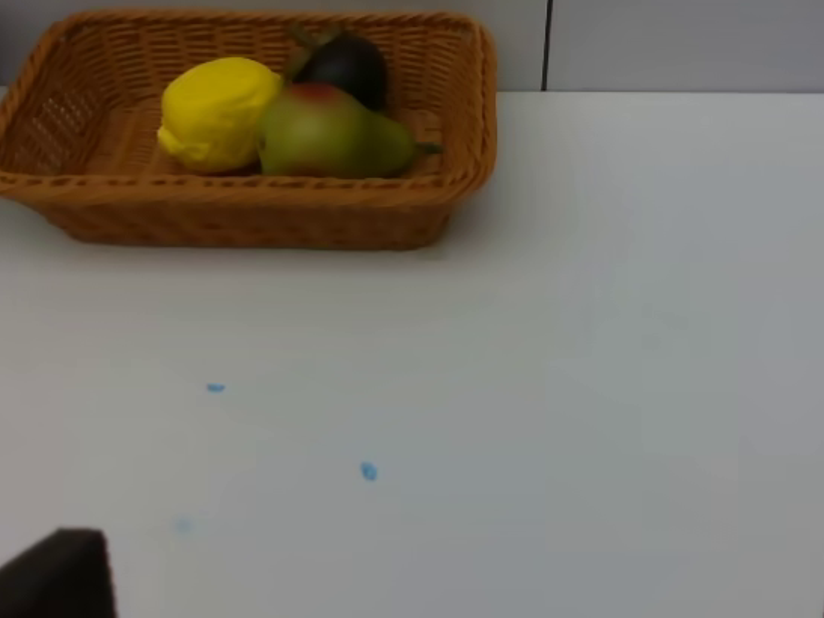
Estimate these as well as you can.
If the hand sits mid-frame, which side of it, right or left, has less room to spare because of the orange basket at (65, 146)?
Options: right | left
left

If the orange basket at (65, 146) is the target, which direction of camera turn would correct the aim, right or left?
Options: right | left
left

